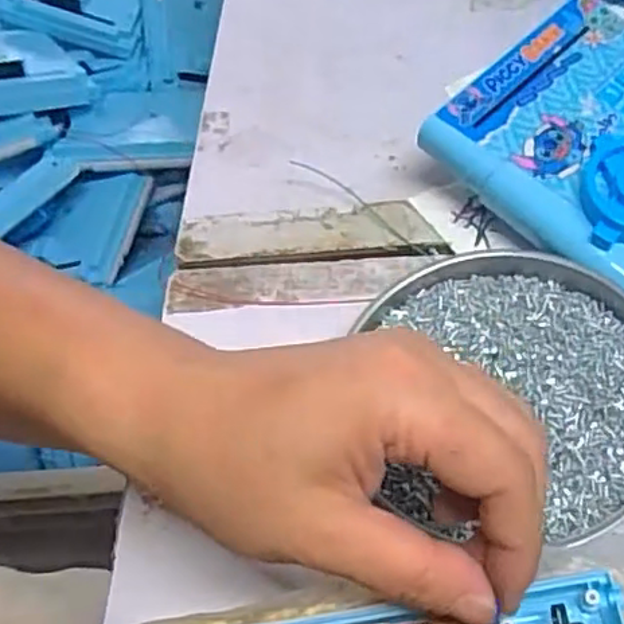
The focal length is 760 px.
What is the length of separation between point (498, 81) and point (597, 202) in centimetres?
8.5

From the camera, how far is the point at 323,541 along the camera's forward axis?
0.691 feet

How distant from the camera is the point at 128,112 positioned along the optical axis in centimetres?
84.5

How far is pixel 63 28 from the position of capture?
33.72 inches

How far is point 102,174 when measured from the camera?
0.788 meters

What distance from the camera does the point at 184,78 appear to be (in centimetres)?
86.3

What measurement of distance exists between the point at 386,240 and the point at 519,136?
8.2 cm

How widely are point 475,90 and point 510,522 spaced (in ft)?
0.752

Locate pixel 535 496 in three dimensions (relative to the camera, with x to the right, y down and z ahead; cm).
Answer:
(6.5, 5.4, 21.0)

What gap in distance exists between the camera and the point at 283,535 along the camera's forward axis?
21.2 cm

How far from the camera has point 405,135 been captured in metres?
0.415

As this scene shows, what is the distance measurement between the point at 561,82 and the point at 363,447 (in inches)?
9.38

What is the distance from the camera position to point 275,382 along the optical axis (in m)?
0.220

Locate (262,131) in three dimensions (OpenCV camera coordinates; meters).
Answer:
(-0.025, -0.103, 0.445)

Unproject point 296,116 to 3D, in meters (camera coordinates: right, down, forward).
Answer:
(-0.006, -0.114, 0.451)

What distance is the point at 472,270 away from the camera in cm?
34.0

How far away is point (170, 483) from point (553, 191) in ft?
0.681
